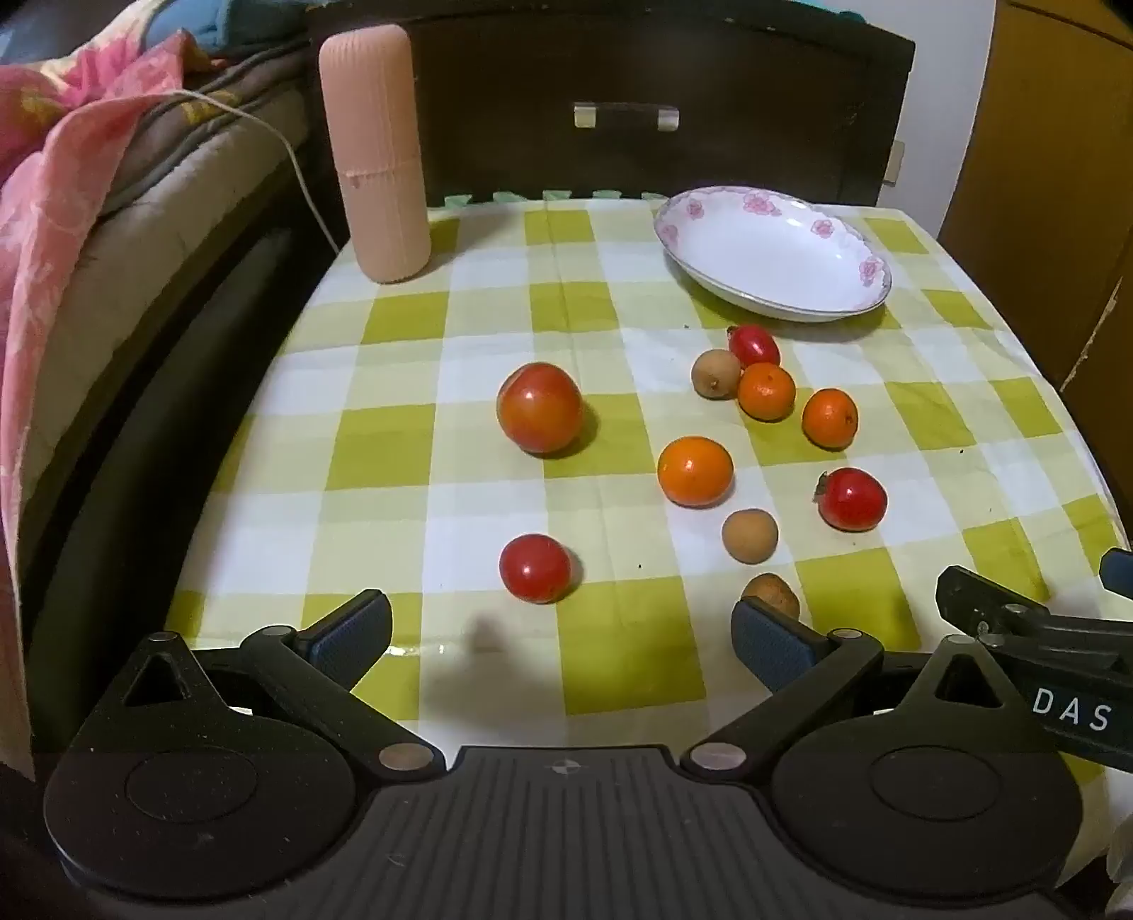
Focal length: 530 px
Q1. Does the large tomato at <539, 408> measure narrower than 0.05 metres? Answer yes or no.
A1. Yes

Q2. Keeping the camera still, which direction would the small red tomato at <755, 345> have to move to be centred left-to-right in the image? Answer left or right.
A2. Left

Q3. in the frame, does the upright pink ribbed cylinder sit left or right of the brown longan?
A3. Left

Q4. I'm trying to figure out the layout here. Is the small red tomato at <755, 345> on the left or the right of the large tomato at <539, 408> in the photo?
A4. Right

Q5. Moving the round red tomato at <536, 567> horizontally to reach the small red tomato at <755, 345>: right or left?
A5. Right

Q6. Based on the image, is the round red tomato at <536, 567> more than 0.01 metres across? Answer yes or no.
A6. Yes

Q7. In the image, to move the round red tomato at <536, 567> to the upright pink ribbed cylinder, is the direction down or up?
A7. Up

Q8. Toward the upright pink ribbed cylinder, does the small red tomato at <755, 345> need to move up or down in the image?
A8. Up

